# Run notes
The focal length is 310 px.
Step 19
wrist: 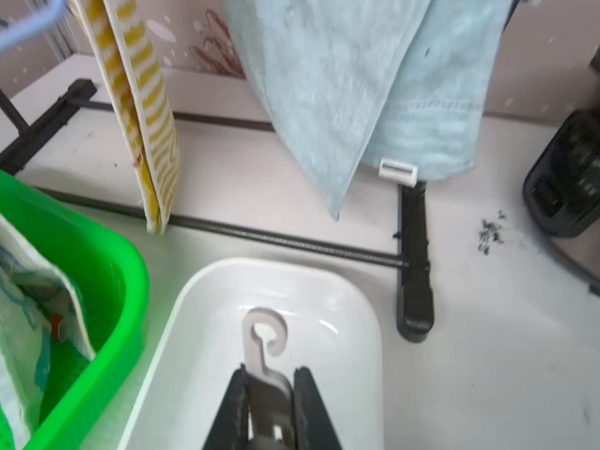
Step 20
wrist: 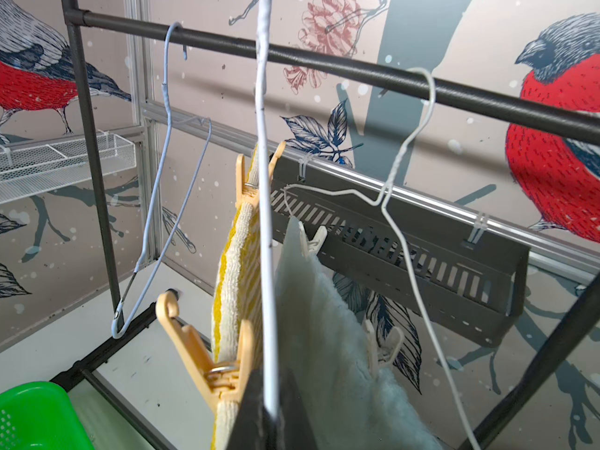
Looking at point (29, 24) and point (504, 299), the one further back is point (29, 24).
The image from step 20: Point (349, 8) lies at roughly 48.4 centimetres from the camera.
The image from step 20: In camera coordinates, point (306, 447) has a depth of 6.8 centimetres.
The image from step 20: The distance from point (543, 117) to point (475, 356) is 48.0 centimetres.
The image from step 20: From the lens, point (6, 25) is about 47.3 centimetres away.
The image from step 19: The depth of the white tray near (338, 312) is 28.5 centimetres.
